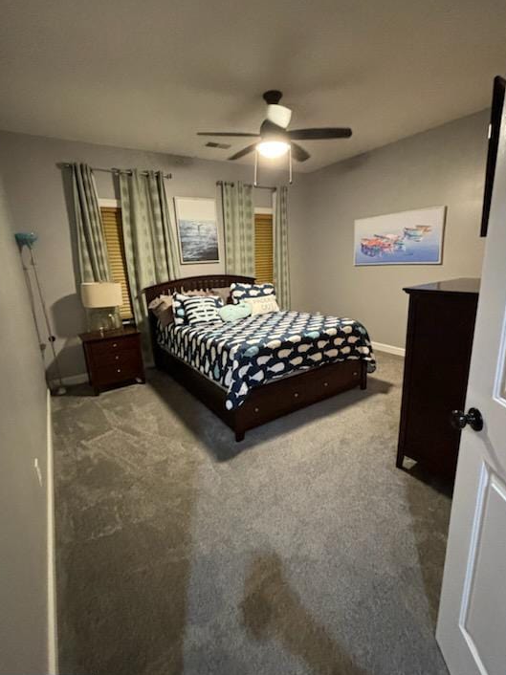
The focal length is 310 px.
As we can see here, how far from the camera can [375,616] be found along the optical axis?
1.27 meters

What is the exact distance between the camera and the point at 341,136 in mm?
2463

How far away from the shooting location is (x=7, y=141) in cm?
310

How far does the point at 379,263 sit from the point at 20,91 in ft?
13.3

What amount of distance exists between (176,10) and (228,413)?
256 cm

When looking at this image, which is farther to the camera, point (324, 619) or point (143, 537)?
point (143, 537)

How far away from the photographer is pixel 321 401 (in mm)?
3030

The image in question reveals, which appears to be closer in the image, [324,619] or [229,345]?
[324,619]

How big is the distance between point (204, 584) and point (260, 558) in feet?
0.93

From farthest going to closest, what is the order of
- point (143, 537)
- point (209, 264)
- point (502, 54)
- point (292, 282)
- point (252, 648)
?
point (292, 282) → point (209, 264) → point (502, 54) → point (143, 537) → point (252, 648)

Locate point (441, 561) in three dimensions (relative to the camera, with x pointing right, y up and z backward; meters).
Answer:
(0.89, -1.06, -1.46)

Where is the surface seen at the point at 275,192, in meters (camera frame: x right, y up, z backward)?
(0.35, 2.25, -4.77)

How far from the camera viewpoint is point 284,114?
2.42 meters

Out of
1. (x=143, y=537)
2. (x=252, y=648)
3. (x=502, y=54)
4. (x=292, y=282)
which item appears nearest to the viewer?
(x=252, y=648)

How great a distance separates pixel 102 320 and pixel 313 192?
371cm

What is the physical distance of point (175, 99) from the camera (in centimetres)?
256

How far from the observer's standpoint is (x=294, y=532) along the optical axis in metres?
1.67

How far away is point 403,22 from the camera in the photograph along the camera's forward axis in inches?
69.8

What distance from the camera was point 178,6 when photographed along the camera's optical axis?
5.30ft

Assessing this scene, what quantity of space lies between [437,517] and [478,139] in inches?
139

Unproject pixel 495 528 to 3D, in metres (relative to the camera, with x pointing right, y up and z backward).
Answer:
(0.64, -0.50, -0.82)

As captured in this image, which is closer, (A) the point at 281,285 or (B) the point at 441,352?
(B) the point at 441,352

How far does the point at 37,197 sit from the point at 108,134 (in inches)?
39.8
